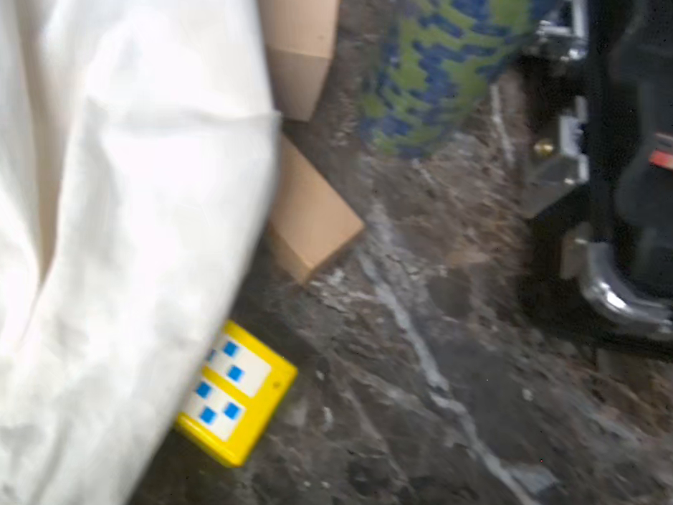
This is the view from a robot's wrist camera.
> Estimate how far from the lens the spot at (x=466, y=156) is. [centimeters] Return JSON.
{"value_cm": 20.9}
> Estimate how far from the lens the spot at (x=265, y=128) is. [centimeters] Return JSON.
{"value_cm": 13.2}
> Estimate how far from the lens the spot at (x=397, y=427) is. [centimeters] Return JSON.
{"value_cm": 16.0}
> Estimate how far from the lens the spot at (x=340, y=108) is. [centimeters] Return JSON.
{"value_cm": 20.2}
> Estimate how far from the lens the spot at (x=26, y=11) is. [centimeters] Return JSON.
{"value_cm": 11.6}
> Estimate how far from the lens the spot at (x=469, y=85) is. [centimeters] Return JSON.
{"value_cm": 17.3}
